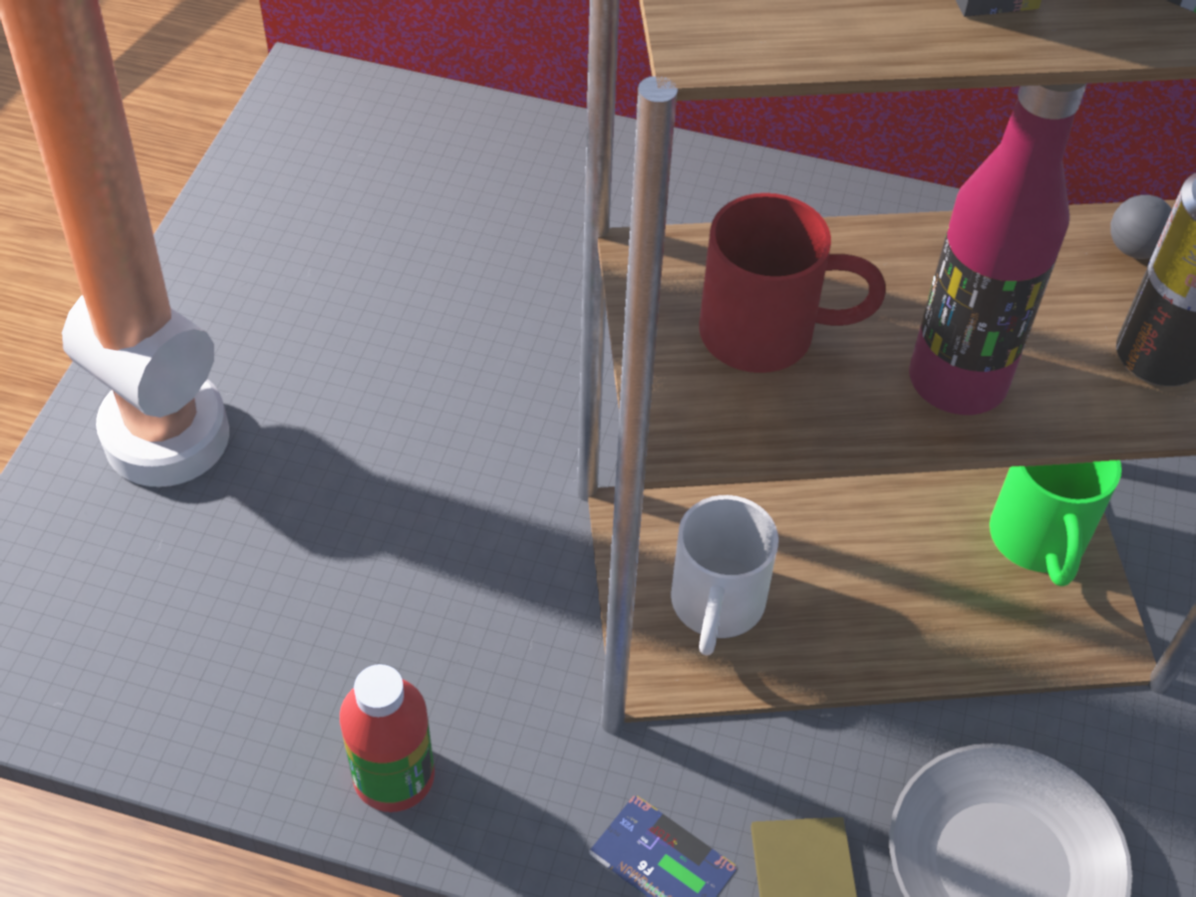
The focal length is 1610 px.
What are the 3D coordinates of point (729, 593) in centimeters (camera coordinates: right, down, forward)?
(9.2, 10.2, 112.9)

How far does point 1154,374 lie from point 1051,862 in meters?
0.35

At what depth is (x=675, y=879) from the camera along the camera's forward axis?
1.07 meters

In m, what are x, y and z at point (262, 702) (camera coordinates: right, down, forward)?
(-0.239, 0.181, 1.145)

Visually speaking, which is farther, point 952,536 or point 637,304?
point 952,536

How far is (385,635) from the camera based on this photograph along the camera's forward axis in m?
1.18

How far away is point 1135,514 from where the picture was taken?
1.26m

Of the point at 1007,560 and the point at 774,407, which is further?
the point at 1007,560

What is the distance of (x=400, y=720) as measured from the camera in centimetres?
102.3

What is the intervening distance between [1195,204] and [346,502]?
0.67m

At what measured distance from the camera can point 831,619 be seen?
119.0 cm

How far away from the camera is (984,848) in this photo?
1.09 metres

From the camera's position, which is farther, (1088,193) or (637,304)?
(1088,193)

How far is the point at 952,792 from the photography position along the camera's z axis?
1105 mm

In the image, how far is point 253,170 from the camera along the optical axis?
57.77 inches

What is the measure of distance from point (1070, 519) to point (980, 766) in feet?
0.62

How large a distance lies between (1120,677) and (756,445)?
0.41 m
